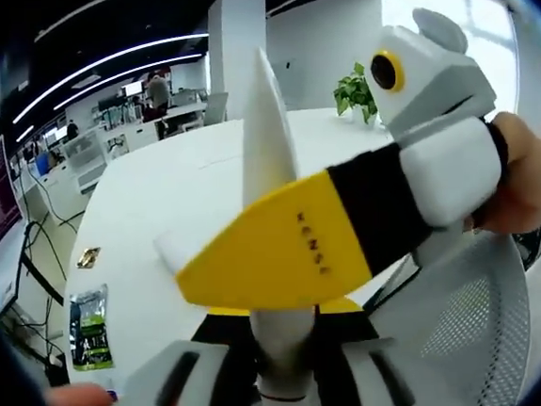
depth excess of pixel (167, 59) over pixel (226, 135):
266 centimeters
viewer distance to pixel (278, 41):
273 centimeters
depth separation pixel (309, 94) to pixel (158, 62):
71 centimeters
